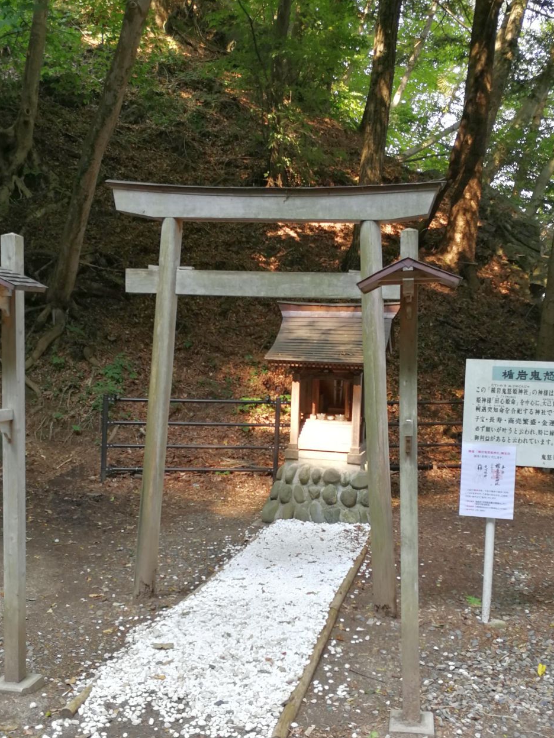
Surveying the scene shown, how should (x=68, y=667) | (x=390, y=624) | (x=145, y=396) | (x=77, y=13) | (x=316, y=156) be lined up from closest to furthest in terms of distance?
(x=68, y=667)
(x=390, y=624)
(x=145, y=396)
(x=316, y=156)
(x=77, y=13)

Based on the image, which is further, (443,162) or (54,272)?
(443,162)

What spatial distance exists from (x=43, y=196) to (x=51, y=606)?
30.3ft

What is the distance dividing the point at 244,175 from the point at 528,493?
29.6 feet

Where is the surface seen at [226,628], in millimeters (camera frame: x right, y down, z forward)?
(-335, 1741, 3990)

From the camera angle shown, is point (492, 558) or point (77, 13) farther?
point (77, 13)

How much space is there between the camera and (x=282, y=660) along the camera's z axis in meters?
3.58

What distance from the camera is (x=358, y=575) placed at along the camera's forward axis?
5.17m

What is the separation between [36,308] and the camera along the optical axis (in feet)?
33.4

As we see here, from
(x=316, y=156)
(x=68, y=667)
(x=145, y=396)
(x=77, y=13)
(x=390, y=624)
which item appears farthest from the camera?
(x=77, y=13)

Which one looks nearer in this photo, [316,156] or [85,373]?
[85,373]

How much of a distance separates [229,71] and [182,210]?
11905 millimetres

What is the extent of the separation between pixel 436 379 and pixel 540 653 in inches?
269

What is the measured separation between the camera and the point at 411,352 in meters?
3.24

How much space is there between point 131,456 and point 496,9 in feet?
32.4

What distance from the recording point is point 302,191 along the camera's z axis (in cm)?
467

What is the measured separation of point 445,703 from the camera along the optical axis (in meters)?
3.21

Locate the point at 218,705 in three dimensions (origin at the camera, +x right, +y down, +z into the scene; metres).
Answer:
(-0.31, 1.79, 3.14)

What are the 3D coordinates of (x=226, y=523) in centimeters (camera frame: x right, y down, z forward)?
(-56, 173, 669)

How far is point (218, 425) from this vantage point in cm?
769

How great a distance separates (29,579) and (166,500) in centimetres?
263

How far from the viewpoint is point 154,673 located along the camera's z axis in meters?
3.43

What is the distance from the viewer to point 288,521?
6602mm
